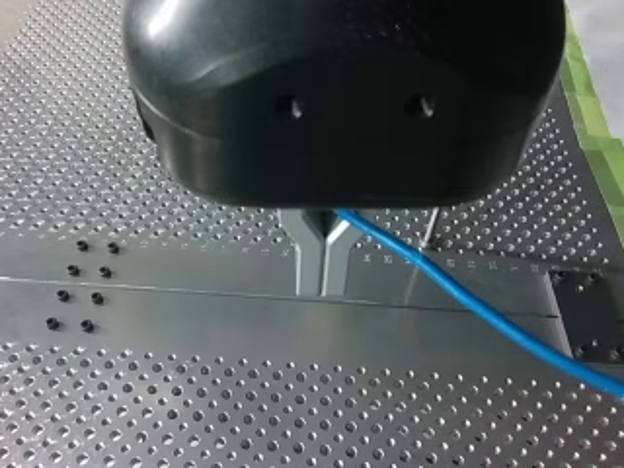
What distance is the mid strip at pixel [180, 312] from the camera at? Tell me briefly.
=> The depth is 521 millimeters.
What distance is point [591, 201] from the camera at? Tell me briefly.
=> The depth is 652 millimeters.
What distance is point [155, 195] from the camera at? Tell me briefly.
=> The depth is 618 millimeters.
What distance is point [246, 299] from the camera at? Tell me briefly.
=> The depth is 536 millimeters.
